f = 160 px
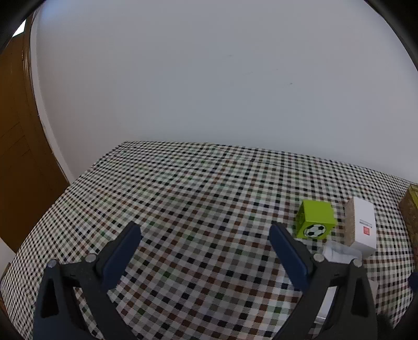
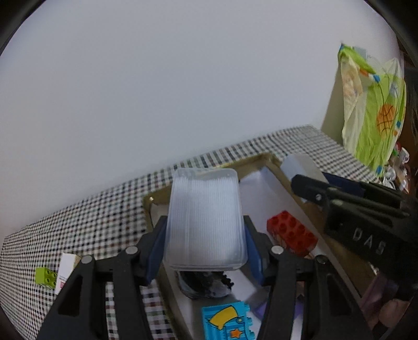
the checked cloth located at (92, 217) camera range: 265 millimeters.
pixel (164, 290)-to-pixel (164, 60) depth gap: 60 millimeters.
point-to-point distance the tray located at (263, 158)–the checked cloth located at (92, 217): 361 millimeters.
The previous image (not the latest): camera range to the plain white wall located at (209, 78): 287 millimeters.
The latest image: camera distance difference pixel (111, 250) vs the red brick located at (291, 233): 40 millimeters.
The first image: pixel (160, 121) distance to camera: 389 millimeters.
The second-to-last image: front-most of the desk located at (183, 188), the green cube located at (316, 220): The green cube.
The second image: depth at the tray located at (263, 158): 285 millimeters.
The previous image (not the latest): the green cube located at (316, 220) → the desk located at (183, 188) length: 195 millimeters.
